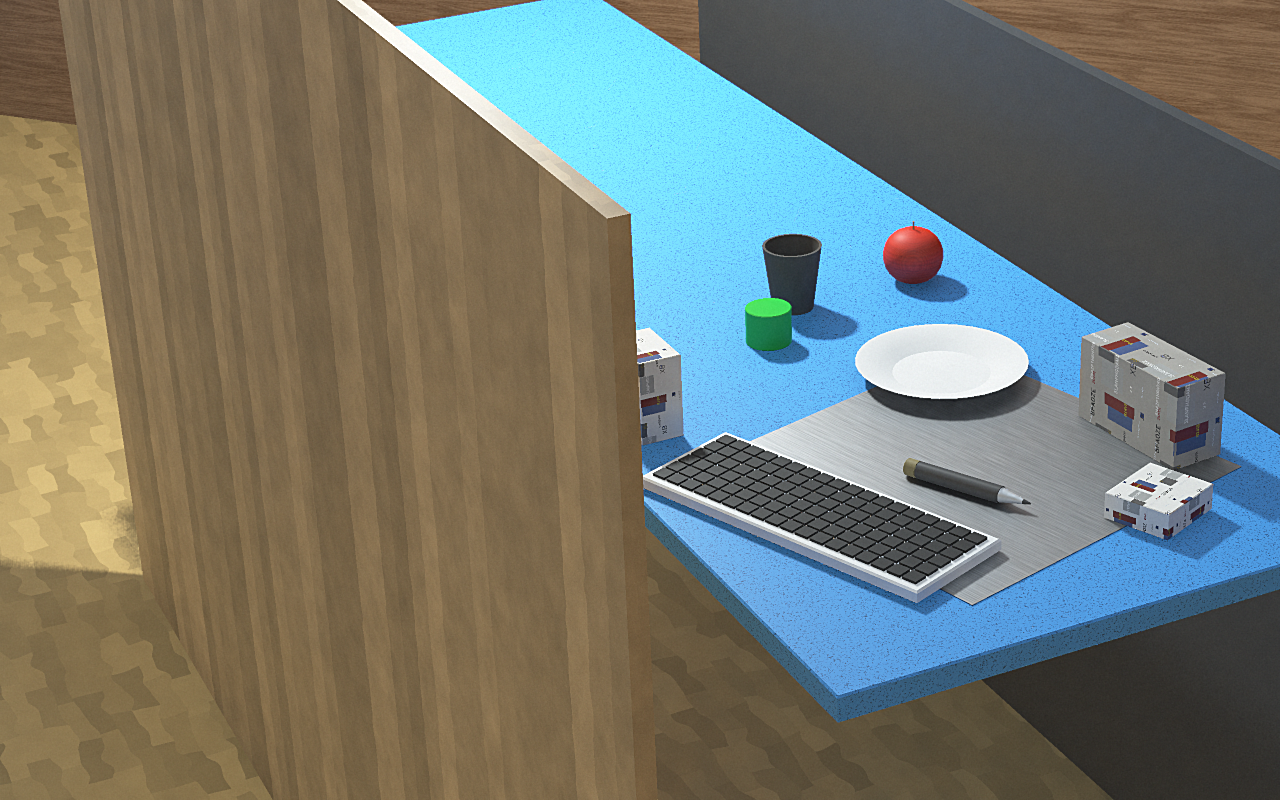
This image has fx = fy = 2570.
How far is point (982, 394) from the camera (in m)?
2.745
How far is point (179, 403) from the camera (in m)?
3.628
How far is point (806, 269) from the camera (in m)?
2.961
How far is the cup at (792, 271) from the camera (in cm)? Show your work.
Physical size ≈ 9.8 cm
Endpoints: (792, 234), (792, 315)
Size in pixels = 315 - 234 = 81 px
Depth = focal length * physical size / size in pixels = 2570 * 9.8 / 81 = 310.9 cm
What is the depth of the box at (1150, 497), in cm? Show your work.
Physical size ≈ 8.7 cm
Endpoints: (1115, 486), (1201, 515)
Size in pixels = sqrt((1201 - 1115)^2 + (515 - 486)^2) = 91 px
Depth = focal length * physical size / size in pixels = 2570 * 8.7 / 91 = 245.7 cm
